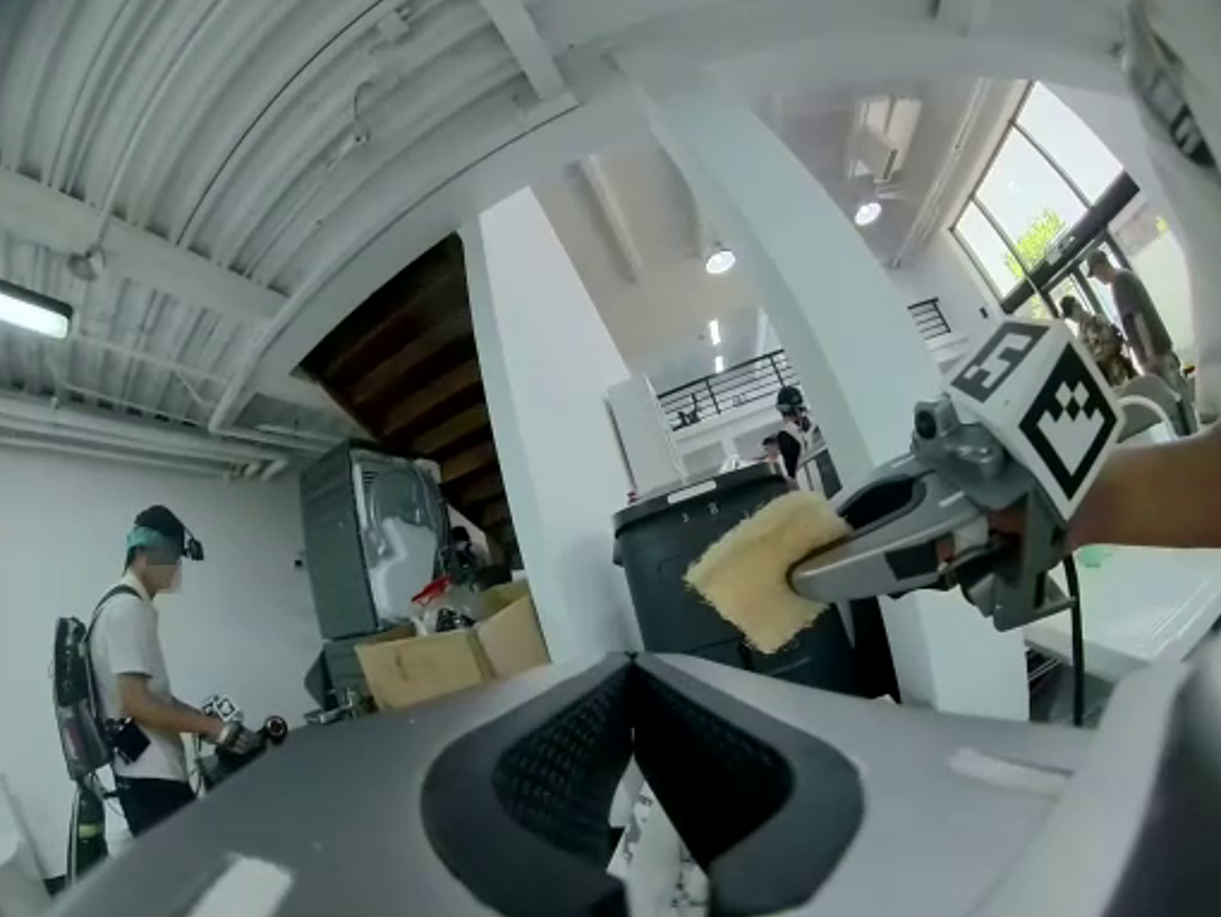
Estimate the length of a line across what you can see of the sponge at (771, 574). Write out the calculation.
Physical size ≈ 8.7 cm
Edge pixels: (727, 619), (834, 512)
Apparent size = √((834 - 727)² + (619 - 512)²) = 151 px
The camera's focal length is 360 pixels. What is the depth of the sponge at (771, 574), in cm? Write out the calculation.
Distance from the camera = focal length × physical size / apparent size = 360 × 8.7 / 151 = 20.7 cm
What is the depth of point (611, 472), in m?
1.832
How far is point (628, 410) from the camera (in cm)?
225.8
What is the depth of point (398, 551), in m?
1.435
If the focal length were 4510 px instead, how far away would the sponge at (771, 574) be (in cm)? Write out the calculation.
Distance from the camera = focal length × physical size / apparent size = 4510 × 8.7 / 151 = 259.8 cm
